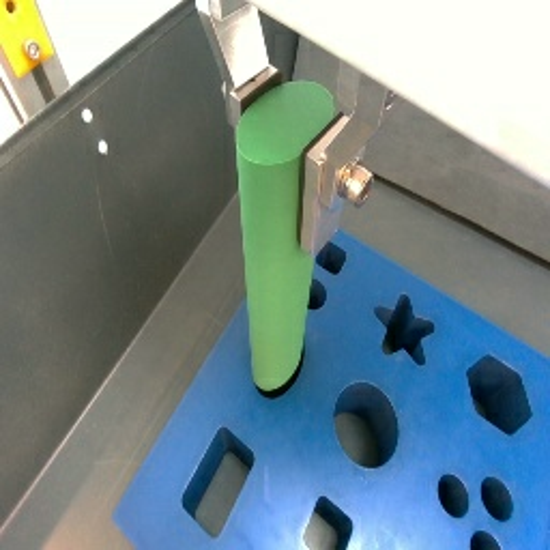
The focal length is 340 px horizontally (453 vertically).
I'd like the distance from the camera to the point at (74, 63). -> ~27.3 centimetres
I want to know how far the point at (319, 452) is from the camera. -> ~21.6 centimetres
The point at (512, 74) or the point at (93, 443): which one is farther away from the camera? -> the point at (93, 443)
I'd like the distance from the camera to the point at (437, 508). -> ~20.2 centimetres
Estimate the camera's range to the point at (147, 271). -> ~30.6 centimetres
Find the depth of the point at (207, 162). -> ~34.4 centimetres
